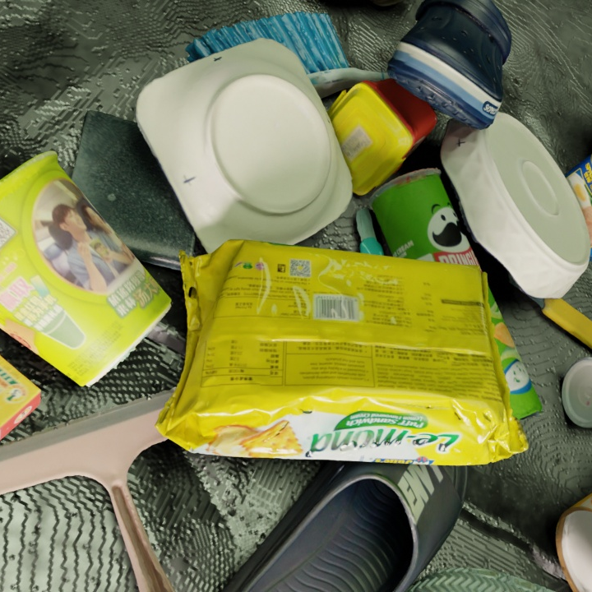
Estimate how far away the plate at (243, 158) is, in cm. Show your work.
Edge pixels: (202, 58), (295, 244)
True size across the line of sight ≈ 16.6 cm
Size in the image = √((295 - 202)² + (244 - 58)²) = 208 px
Focal length ≈ 750 px
Distance from the camera = focal length × true size / size in the image = 750 × 16.6 / 208 = 59.9 cm
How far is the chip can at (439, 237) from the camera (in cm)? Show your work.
Edge pixels: (410, 172), (520, 419)
True size across the line of sight ≈ 23.7 cm
Size in the image = √((520 - 410)² + (419 - 172)²) = 270 px
Distance from the camera = focal length × true size / size in the image = 750 × 23.7 / 270 = 65.8 cm
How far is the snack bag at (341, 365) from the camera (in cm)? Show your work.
Edge pixels: (155, 426), (527, 440)
True size across the line of sight ≈ 26.5 cm
Size in the image = √((527 - 155)² + (440 - 426)²) = 372 px
Distance from the camera = focal length × true size / size in the image = 750 × 26.5 / 372 = 53.4 cm
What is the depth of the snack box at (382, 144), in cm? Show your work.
Edge pixels: (429, 105), (352, 191)
True size across the line of sight ≈ 10.5 cm
Size in the image = √((429 - 352)² + (191 - 105)²) = 115 px
Distance from the camera = focal length × true size / size in the image = 750 × 10.5 / 115 = 68.5 cm
